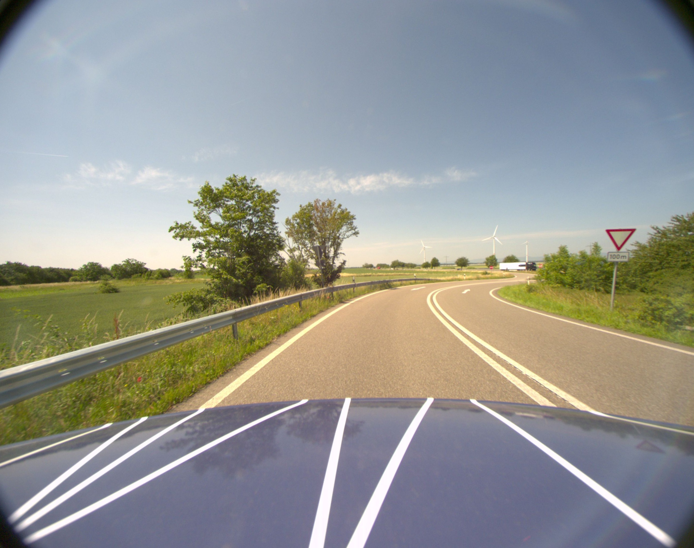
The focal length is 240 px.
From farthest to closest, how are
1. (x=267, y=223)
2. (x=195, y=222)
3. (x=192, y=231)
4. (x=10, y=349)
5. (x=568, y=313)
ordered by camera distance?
(x=10, y=349)
(x=267, y=223)
(x=195, y=222)
(x=192, y=231)
(x=568, y=313)

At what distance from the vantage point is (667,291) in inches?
851

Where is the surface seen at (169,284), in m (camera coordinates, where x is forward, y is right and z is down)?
(73.31, -53.76, 2.25)

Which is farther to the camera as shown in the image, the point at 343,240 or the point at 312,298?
the point at 343,240

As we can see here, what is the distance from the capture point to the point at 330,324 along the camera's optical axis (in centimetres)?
778

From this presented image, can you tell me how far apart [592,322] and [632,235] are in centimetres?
309

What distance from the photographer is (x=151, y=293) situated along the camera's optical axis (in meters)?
49.4

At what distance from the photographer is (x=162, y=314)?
88.1ft

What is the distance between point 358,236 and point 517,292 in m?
14.1

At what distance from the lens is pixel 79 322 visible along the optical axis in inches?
916

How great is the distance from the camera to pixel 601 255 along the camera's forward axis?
23.3 m

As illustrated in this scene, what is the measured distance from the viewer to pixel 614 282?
75.7 feet

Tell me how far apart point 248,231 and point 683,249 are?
1540 inches

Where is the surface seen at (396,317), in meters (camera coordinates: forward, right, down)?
(9.06, 1.78, 1.53)

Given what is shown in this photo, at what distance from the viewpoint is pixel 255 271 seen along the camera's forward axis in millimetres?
11027

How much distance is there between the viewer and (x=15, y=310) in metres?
31.5

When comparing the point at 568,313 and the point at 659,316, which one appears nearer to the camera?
the point at 659,316

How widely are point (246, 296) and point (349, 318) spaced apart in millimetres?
4836

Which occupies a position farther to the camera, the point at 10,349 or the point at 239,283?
the point at 10,349

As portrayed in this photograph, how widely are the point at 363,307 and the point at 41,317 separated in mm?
36424

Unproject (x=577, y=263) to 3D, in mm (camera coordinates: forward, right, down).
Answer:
(25086, 23607, -1351)

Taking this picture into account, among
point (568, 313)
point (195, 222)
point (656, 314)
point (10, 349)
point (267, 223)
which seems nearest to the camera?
point (656, 314)

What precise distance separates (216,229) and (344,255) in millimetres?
13510
